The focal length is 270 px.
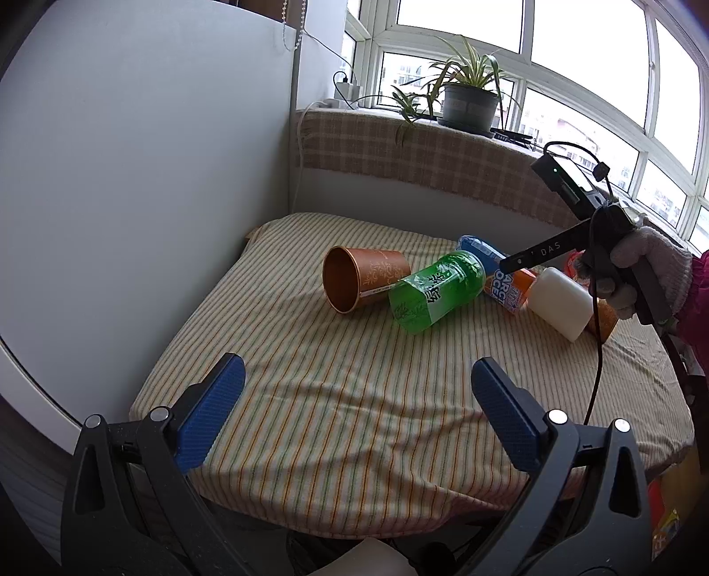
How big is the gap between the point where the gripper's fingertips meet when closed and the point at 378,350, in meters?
0.144

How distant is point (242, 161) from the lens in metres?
0.401

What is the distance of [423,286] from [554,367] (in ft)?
0.666

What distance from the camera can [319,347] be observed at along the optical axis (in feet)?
0.860

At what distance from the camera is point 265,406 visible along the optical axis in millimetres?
205

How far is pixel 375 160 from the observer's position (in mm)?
523

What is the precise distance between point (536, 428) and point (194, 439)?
0.341ft

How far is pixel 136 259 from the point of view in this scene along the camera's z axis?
0.244 m

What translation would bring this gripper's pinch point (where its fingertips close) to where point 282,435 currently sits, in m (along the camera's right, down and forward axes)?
(-0.059, 0.088, 0.057)

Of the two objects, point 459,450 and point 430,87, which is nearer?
point 459,450

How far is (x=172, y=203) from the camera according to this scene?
28.2 cm

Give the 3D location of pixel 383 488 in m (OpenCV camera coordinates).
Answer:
(0.021, 0.154, 0.161)

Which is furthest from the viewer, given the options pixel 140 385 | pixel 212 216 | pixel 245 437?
pixel 212 216

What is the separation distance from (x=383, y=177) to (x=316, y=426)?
1.604ft

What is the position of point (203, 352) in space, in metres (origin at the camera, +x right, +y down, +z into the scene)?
(-0.154, 0.071, 0.239)

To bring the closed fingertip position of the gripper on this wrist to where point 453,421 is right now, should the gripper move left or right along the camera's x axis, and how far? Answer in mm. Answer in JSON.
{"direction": "right", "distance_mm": 85}

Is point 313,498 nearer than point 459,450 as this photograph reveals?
Yes

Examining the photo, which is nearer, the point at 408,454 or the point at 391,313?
the point at 408,454

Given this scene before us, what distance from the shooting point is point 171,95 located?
0.688 ft

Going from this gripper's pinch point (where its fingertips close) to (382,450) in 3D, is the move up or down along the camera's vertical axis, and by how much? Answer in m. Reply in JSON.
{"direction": "down", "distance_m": 0.094}

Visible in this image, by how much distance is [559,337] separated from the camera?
0.300 m

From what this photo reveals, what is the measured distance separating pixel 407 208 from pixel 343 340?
1.264 feet

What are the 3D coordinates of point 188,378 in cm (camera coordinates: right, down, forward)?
(-15.9, 9.1, 21.2)

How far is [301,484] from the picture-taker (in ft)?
0.518

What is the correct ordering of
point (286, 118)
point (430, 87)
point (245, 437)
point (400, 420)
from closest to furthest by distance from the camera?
point (245, 437)
point (400, 420)
point (430, 87)
point (286, 118)

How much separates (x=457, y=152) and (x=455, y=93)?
17.5 centimetres

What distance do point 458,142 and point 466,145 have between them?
0.018m
